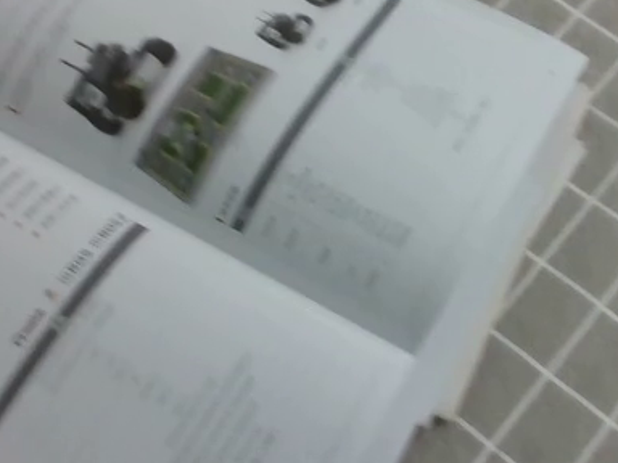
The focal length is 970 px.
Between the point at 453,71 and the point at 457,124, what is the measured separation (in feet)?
0.12

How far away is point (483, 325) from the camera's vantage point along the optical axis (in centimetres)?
50.1

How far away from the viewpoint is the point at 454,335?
0.49 metres

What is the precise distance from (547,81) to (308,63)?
0.14m

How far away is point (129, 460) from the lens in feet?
1.50

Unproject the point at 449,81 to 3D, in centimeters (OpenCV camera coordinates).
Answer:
(7.7, -8.3, 53.2)

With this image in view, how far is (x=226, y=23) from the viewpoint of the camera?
0.53 m

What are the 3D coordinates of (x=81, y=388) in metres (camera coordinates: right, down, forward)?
(-0.107, 0.074, 0.466)

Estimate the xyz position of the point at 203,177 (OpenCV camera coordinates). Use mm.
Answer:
(-54, -28, 505)

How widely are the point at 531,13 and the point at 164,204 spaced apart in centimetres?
25.3

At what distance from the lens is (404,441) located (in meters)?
0.47

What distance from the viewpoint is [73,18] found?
0.53 meters

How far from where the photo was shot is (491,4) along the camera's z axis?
1.930ft

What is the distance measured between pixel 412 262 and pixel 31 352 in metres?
0.19

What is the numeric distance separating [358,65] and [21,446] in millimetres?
258

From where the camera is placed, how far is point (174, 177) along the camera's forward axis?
508mm

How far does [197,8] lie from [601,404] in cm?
30.2

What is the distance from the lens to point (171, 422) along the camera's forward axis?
0.46 meters
